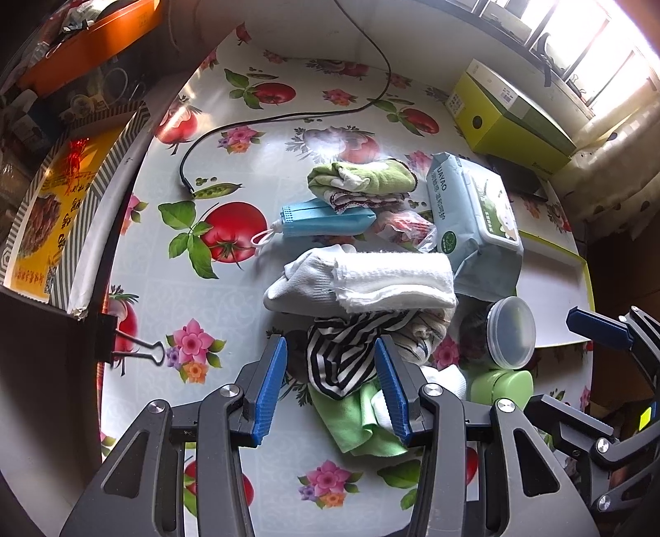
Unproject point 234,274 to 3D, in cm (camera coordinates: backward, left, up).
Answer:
(-22.7, 8.8, 0.3)

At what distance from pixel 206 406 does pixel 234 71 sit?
45.3 cm

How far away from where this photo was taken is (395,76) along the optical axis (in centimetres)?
38.8

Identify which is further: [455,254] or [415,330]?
[455,254]

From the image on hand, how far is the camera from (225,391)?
0.08m

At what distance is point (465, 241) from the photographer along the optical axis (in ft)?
0.72

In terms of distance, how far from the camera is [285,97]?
0.32 meters

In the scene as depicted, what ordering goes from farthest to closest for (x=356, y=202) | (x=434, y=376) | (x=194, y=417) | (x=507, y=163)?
(x=507, y=163)
(x=356, y=202)
(x=434, y=376)
(x=194, y=417)

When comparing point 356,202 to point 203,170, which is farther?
point 203,170

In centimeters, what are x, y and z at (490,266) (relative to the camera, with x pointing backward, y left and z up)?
(-22.2, -16.6, 1.1)

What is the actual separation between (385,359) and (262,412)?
0.05 metres

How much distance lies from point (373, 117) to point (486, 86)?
0.22m

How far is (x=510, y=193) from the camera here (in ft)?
1.12

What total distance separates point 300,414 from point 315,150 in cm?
29.1

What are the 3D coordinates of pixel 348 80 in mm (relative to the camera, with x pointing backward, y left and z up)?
(-363, -38, 360)

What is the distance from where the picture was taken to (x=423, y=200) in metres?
0.29

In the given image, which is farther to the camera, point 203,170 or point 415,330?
point 203,170

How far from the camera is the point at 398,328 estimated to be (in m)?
0.19

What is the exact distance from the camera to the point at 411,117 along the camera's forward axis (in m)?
0.35

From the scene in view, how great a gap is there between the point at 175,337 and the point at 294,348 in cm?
11.3

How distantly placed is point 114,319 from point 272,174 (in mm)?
236

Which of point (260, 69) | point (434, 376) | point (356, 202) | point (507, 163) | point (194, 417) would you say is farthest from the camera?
point (507, 163)

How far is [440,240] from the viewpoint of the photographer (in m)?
0.26
